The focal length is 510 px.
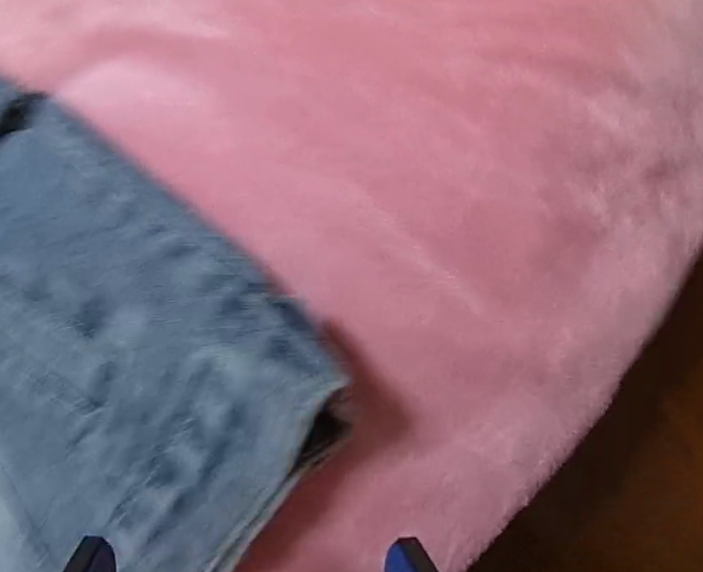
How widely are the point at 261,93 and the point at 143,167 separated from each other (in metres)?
0.057

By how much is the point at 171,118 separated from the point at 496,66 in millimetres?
130

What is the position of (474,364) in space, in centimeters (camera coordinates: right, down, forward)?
(3.8, 2.2, 15.2)

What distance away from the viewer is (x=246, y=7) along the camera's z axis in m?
0.208

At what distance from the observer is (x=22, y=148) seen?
0.225 meters

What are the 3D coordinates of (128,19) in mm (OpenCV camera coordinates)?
(-107, -152, 231)

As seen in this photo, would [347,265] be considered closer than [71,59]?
Yes

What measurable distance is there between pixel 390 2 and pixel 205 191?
111 millimetres

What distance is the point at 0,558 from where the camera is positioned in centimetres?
16.5

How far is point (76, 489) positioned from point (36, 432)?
33 mm

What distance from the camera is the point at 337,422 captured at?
143mm

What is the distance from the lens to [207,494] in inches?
5.73

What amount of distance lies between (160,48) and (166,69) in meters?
0.018

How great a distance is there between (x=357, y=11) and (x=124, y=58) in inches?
4.61

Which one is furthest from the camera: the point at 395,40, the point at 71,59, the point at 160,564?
the point at 71,59

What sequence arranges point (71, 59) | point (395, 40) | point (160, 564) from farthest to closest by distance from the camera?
point (71, 59) → point (395, 40) → point (160, 564)

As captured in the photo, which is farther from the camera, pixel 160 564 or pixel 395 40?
pixel 395 40

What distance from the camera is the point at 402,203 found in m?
0.165

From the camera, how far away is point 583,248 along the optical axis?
15.0cm

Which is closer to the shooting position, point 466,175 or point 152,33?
point 466,175

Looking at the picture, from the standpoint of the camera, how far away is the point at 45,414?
0.564ft

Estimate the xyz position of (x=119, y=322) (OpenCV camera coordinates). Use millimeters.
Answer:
(-82, 11, 169)

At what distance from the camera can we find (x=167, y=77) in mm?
209
